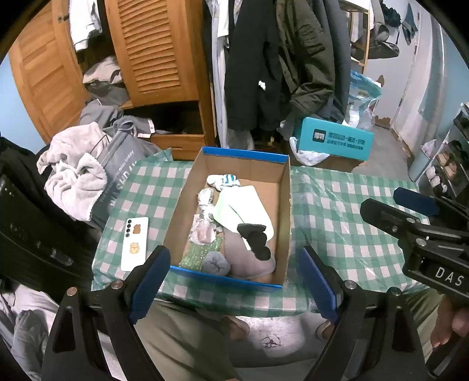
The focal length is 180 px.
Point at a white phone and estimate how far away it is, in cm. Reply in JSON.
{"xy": [135, 243], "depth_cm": 41.7}
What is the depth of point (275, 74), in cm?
53.6
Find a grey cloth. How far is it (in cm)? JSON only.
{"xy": [243, 258], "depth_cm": 36.8}
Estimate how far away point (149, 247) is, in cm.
42.2
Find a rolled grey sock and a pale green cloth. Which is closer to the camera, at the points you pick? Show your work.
Rolled grey sock: at (216, 263), depth ≈ 34.2 cm
Pale green cloth: at (240, 208), depth ≈ 38.6 cm
Depths: 34.2 < 38.6
Closer: rolled grey sock
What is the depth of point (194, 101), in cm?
114.5
